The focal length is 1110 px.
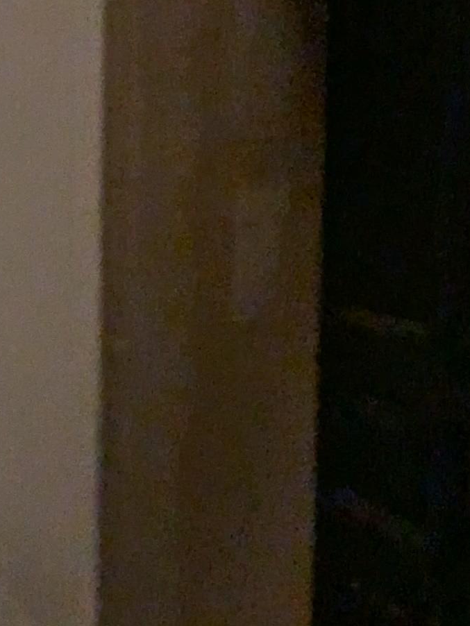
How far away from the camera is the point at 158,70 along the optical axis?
1.63 m

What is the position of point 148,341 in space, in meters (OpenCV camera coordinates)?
(-0.14, 0.04, 1.75)

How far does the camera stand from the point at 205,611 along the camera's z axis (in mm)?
1726

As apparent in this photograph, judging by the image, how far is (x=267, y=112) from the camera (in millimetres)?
1638

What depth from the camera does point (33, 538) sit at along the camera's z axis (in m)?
2.19

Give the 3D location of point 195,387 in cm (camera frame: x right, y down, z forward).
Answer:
(-6, 11, 167)

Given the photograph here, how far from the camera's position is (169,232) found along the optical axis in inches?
64.6

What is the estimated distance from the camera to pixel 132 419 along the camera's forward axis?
181 cm

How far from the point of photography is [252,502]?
177 cm

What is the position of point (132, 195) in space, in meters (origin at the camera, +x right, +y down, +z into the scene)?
(-0.16, -0.19, 1.75)

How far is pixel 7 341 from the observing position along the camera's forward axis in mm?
2209

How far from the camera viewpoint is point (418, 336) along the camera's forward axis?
158 cm
